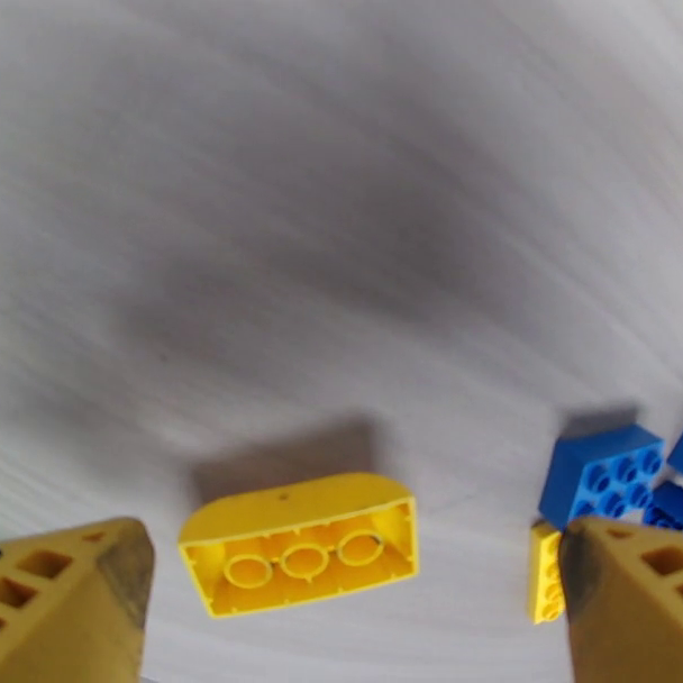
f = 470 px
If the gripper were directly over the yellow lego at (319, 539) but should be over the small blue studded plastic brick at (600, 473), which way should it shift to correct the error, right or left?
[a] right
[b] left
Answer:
[a]
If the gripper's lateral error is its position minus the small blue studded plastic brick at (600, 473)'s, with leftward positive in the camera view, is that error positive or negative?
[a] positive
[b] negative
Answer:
[a]
